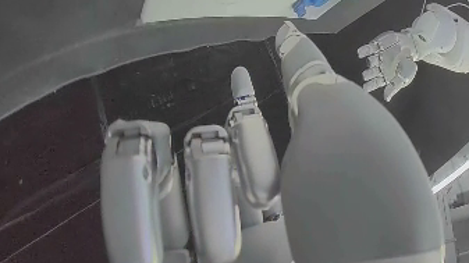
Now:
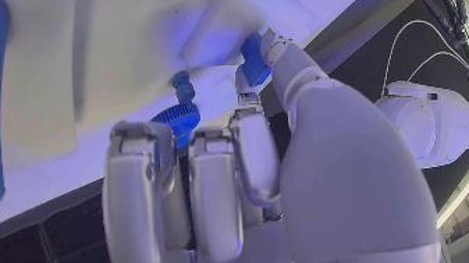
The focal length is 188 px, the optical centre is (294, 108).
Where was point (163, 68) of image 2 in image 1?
out of view
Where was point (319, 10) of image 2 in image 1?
out of view
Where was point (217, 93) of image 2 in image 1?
out of view
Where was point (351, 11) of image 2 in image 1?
out of view
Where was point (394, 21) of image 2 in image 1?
out of view
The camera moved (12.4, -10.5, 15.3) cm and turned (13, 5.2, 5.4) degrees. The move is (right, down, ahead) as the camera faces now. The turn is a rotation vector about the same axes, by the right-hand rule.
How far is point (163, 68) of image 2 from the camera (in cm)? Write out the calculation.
Match in image 1: out of view, so can't triangulate
Estimated depth ~ 10.1 cm
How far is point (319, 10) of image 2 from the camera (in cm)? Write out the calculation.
Match in image 1: out of view, so can't triangulate
Estimated depth ~ 16.5 cm
